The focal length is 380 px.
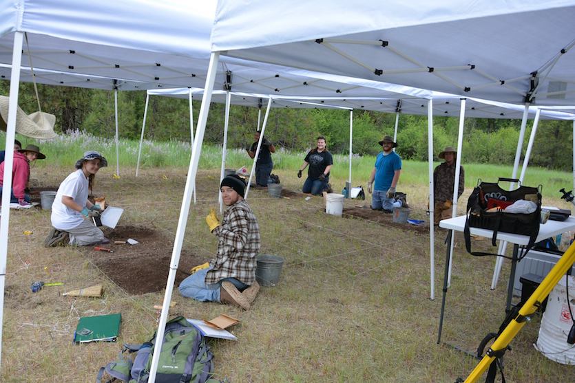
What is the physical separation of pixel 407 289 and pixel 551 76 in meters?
2.55

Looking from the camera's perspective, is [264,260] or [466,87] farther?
[264,260]

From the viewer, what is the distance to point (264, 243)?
580 cm

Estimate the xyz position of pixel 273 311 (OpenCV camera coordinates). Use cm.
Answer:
(-14, 114, 363)

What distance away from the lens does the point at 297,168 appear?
53.8 ft

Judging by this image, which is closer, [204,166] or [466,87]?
[466,87]

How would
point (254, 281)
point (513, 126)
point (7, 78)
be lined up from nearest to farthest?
point (254, 281), point (7, 78), point (513, 126)

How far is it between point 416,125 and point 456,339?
31804 mm

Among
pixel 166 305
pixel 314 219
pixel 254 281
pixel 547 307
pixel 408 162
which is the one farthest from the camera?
pixel 408 162

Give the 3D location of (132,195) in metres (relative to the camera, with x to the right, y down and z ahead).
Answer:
(-3.39, 0.09, 8.41)

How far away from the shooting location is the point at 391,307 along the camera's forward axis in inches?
155

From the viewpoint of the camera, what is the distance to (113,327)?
3066mm

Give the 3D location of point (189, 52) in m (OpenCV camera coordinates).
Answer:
(-0.86, -1.22, 3.37)

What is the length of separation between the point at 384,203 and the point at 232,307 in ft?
19.4

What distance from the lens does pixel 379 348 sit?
10.2 feet

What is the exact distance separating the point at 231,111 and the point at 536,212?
20.6 meters

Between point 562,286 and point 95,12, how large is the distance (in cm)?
420

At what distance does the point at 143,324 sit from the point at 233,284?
870 mm

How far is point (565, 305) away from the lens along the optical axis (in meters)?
3.00

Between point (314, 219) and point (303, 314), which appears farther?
point (314, 219)

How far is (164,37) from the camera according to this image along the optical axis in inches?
130

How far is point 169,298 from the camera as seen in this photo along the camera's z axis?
2.33 m

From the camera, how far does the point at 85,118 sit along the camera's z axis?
20.2 meters
